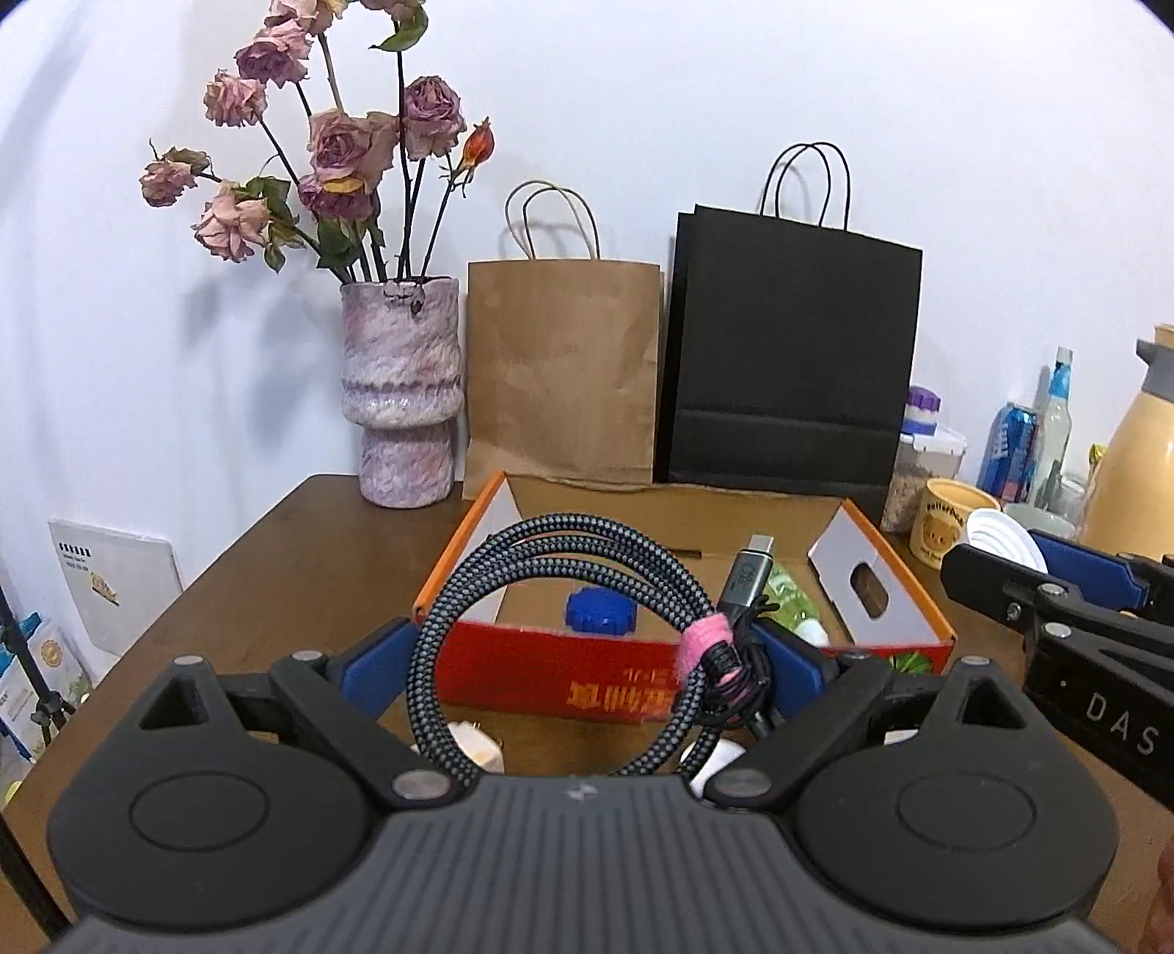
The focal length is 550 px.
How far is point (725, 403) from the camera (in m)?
0.521
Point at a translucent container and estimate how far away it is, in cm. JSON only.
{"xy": [923, 455], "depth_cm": 53.4}
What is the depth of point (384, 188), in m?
0.542
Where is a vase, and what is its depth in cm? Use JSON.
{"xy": [401, 349], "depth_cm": 49.5}
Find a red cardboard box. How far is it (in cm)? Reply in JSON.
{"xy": [511, 657], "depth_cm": 29.4}
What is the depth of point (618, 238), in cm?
56.7
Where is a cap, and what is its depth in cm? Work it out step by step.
Location: (596, 610)
Edges: (566, 608), (635, 613)
Size in pixels = √((635 - 566)² + (613 - 608)²) = 69 px
Real size ≈ 5.1 cm
Depth = focal length · real size / size in pixels = 550 · 5.1 / 69 = 40.7 cm
